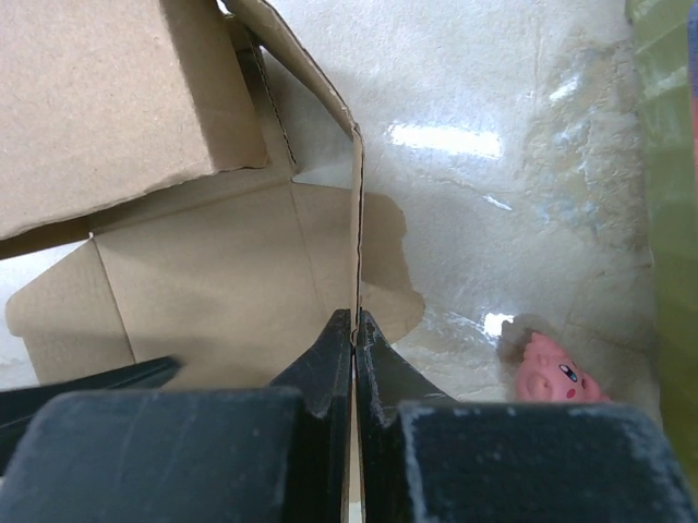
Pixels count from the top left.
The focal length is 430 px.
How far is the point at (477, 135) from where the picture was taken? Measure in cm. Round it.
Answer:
about 18 cm
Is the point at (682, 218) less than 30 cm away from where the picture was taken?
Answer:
yep
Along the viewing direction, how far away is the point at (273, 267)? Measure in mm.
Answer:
about 207 mm
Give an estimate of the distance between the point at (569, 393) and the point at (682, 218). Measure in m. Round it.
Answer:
about 0.07 m
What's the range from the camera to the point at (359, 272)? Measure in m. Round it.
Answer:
about 0.20 m
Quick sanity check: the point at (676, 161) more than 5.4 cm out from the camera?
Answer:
yep
